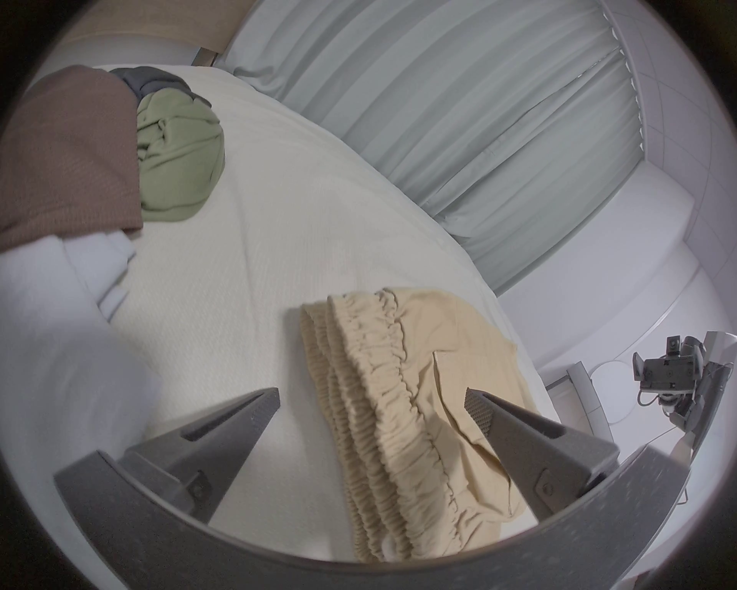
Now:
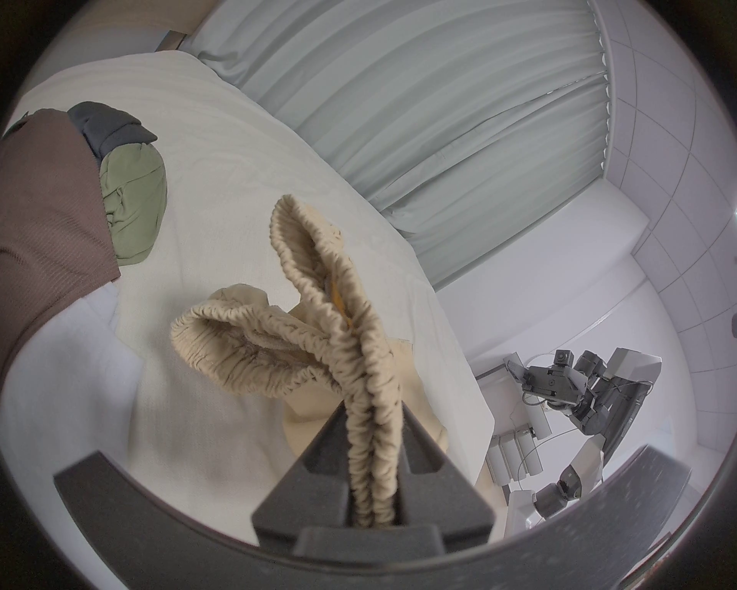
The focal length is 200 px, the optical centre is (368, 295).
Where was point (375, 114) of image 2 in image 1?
[418, 116]
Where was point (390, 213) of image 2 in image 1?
[443, 219]
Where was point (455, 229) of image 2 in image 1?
[510, 230]
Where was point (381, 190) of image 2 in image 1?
[432, 194]
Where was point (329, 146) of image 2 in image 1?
[376, 153]
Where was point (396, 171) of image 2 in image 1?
[445, 173]
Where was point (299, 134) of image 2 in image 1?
[345, 143]
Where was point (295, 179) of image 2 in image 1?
[356, 176]
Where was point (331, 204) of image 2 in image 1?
[394, 203]
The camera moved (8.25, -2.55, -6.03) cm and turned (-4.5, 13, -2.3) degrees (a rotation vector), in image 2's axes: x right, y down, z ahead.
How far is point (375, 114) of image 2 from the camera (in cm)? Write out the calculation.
In image 1: (418, 116)
Lens distortion: too large to triangulate
Depth ~ 81.3 cm
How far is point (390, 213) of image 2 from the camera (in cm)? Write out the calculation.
In image 1: (443, 219)
Lens distortion: small
With the camera's turn undone = (443, 219) rotated by (4.5, -13, 2.3) degrees = (399, 208)
Parallax in x = 399 - 390 = 9 px, too small to triangulate
Depth ~ 137.4 cm
